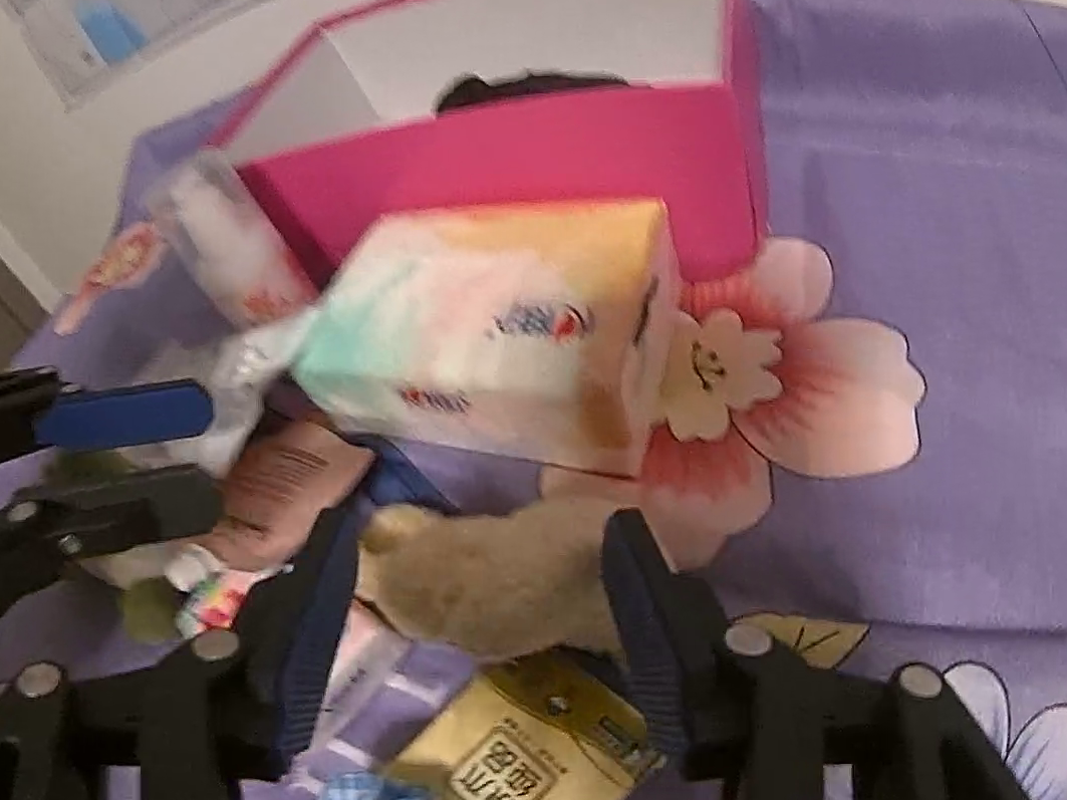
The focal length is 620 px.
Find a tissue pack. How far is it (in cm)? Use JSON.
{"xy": [510, 331], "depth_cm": 18.7}
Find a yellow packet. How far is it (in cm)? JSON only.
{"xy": [532, 757], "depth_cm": 13.1}
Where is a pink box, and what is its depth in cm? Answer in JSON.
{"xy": [337, 141], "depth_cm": 24.0}
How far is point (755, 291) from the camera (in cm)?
22.9
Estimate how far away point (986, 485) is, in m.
0.142
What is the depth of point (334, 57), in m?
0.396
